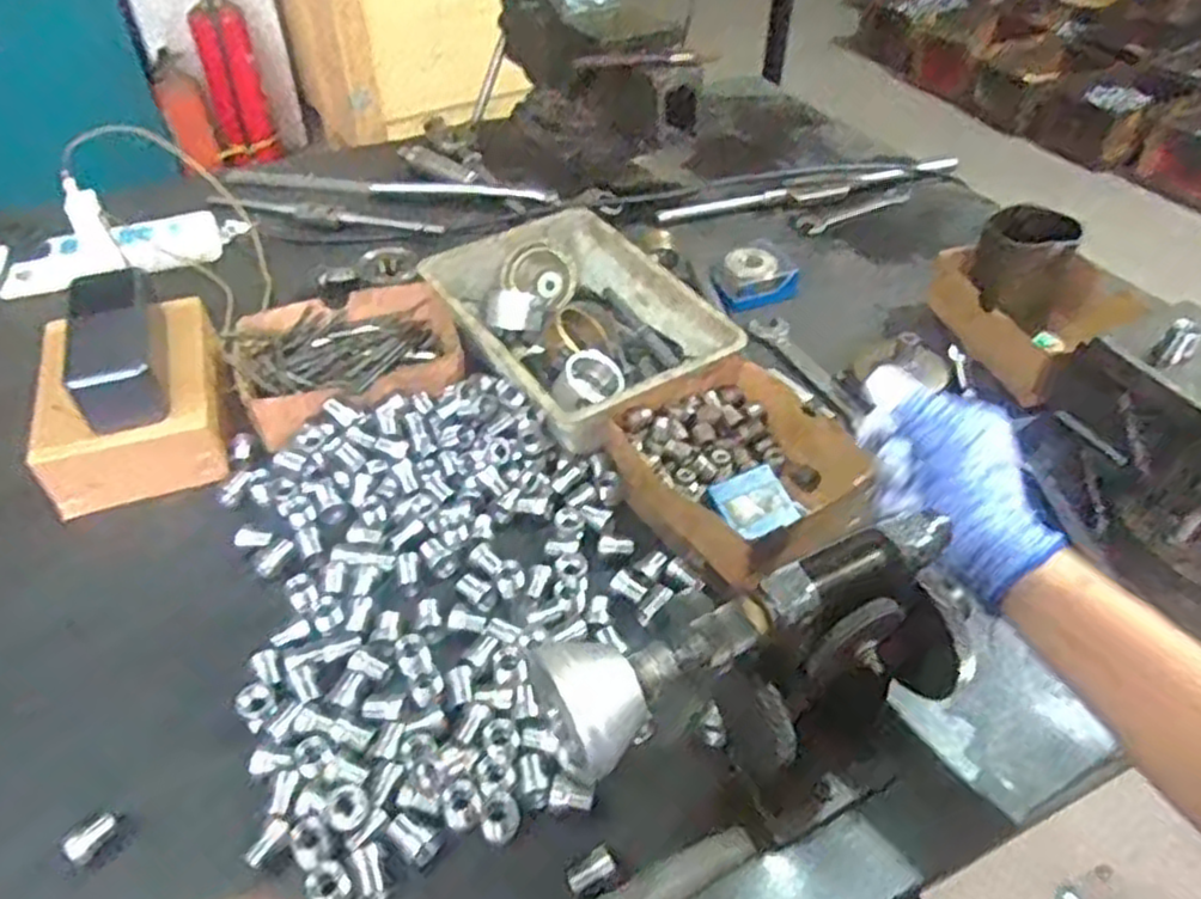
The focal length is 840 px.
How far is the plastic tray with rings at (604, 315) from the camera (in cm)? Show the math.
Endpoints: (460, 244), (600, 447)
Physical size ≈ 20.7 cm
Size in the image = √((600 - 460)² + (447 - 244)²) = 247 px
Distance from the camera = focal length × physical size / size in the image = 840 × 20.7 / 247 = 70.4 cm
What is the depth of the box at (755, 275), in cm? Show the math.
Endpoints: (711, 279), (799, 279)
Physical size ≈ 8.4 cm
Size in the image = 799 - 711 = 88 px
Distance from the camera = focal length × physical size / size in the image = 840 × 8.4 / 88 = 80.2 cm
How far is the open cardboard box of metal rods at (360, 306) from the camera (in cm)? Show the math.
Endpoints: (238, 391), (451, 314)
Physical size ≈ 18.6 cm
Size in the image = √((451 - 238)² + (391 - 314)²) = 226 px
Distance from the camera = focal length × physical size / size in the image = 840 × 18.6 / 226 = 69.1 cm
